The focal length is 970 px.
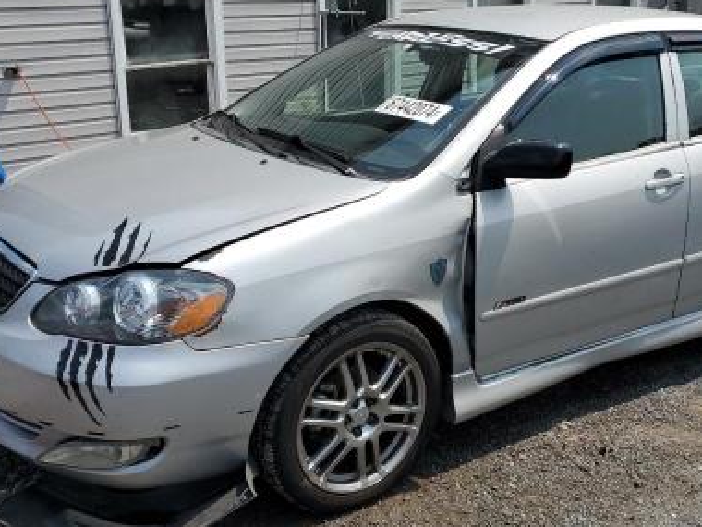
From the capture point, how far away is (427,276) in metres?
3.31

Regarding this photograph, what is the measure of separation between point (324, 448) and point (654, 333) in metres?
1.71

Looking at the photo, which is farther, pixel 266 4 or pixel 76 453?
pixel 266 4

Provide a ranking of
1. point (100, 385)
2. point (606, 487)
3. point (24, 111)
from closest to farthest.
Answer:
1. point (100, 385)
2. point (606, 487)
3. point (24, 111)

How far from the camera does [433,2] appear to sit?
1048cm

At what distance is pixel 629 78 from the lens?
397cm

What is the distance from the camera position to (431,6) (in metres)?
10.5

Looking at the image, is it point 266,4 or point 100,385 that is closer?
point 100,385

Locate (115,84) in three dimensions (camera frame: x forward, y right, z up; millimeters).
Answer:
(8327, -1996, 1523)

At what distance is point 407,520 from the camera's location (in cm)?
333

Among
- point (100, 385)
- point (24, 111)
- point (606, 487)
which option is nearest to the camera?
point (100, 385)

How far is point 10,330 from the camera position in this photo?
3.00 metres

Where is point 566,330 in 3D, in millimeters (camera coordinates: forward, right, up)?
(3773, 851, -263)

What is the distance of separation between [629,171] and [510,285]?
77cm

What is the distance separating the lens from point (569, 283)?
369cm

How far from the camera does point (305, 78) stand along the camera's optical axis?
439 centimetres

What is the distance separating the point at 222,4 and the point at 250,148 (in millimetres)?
5402

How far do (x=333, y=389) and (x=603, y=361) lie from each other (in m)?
1.34

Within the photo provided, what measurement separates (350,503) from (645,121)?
1.99 meters

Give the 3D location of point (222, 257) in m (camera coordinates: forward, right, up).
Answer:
(2.95, -0.39, 0.02)

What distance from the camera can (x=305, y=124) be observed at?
3927 millimetres

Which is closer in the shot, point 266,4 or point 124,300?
point 124,300

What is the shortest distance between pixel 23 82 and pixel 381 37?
14.6 ft
